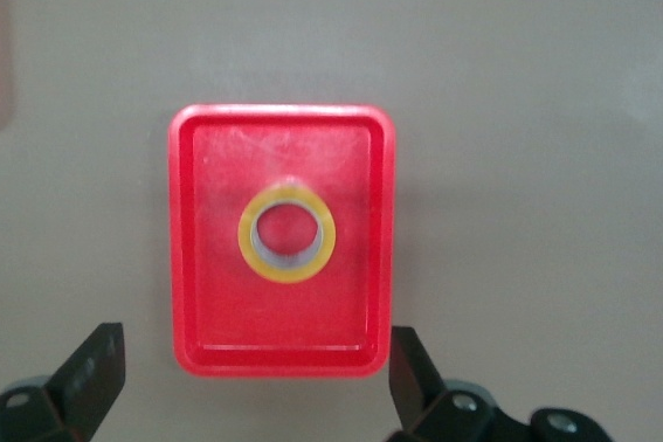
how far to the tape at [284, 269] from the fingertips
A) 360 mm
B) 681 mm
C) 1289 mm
A

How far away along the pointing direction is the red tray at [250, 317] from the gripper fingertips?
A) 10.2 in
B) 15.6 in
B

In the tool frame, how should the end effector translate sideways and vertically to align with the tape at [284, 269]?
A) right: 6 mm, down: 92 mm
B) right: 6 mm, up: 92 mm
A

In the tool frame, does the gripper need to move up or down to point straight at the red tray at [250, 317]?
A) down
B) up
A

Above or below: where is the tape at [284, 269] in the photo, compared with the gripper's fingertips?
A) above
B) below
A

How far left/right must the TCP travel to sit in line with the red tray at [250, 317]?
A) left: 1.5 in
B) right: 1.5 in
A

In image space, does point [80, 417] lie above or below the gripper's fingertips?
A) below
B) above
A

